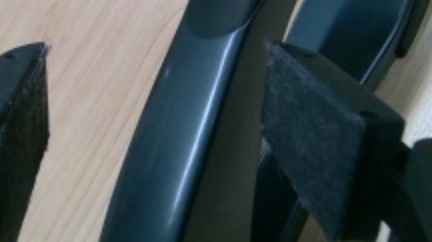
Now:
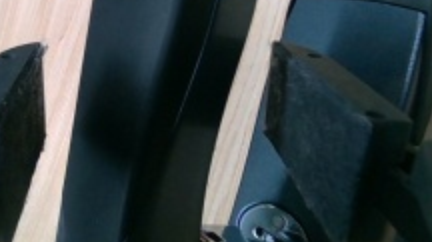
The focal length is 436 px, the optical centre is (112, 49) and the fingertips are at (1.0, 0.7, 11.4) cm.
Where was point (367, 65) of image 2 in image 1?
[369, 13]
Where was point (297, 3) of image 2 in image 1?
out of view
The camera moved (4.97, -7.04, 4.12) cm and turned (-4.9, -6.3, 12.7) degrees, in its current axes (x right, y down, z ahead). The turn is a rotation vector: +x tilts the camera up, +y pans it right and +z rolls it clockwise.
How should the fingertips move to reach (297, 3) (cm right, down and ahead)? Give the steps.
In image 1: out of view, so can't triangulate
Depth by eye ≈ 15.9 cm
Right of the camera = (x - centre x) × depth / focal length = (297 - 112) × 15.9 / 436 = 6.7 cm
Down from the camera = (y - centre y) × depth / focal length = (3 - 49) × 15.9 / 436 = -1.7 cm
From the fingertips = (right, down, depth) - fingertips = (6.7, -1.7, 15.9) - (1.0, 0.7, 11.4) = (5.7, -2.4, 4.5) cm
If I closed now, would that point be between the fingertips? no
